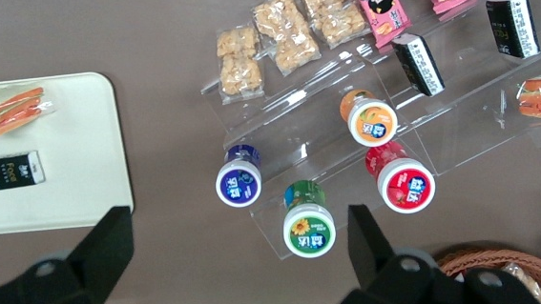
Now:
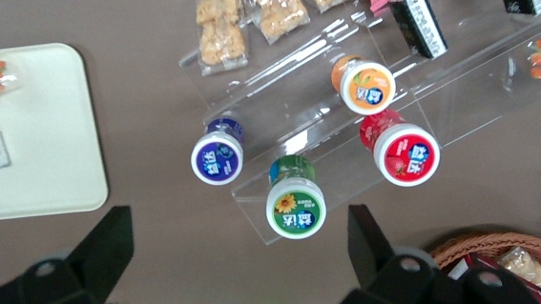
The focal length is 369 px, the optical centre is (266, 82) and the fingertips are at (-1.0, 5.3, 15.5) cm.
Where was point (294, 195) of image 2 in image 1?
[308, 220]
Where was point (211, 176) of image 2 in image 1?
[233, 199]
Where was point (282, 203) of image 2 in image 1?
[298, 226]
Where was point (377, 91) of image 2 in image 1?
[381, 126]
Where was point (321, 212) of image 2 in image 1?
[331, 235]
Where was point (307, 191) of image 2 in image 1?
[319, 216]
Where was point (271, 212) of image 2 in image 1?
[287, 234]
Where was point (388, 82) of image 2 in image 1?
[391, 118]
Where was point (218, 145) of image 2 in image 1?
[240, 172]
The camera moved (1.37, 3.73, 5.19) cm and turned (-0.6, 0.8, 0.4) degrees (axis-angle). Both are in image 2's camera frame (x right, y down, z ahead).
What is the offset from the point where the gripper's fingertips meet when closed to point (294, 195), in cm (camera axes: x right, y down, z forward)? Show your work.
In image 1: (308, 220)
Lens distortion: small, but there's too little parallax to triangulate reliably
Depth by eye ≈ 33.6 cm
Right of the camera = (x − centre x) × depth ÷ focal length = (294 − 266) × 33.6 ÷ 369 = 2.5 cm
Down from the camera = (y − centre y) × depth ÷ focal length = (195 − 82) × 33.6 ÷ 369 = 10.3 cm
From the fingertips = (right, down, depth) − fingertips = (2.5, 10.3, 33.6) − (-1.0, 5.3, 15.5) = (3.5, 5.0, 18.1) cm
Would the fingertips close on that exact spot? no
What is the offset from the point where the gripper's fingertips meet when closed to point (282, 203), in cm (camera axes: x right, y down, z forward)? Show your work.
In image 1: (298, 226)
Lens distortion: small, but there's too little parallax to triangulate reliably
Depth by eye ≈ 33.6 cm
Right of the camera = (x − centre x) × depth ÷ focal length = (282 − 266) × 33.6 ÷ 369 = 1.5 cm
Down from the camera = (y − centre y) × depth ÷ focal length = (203 − 82) × 33.6 ÷ 369 = 11.0 cm
From the fingertips = (right, down, depth) − fingertips = (1.5, 11.0, 33.6) − (-1.0, 5.3, 15.5) = (2.5, 5.7, 18.1) cm
Would the fingertips close on that exact spot? no
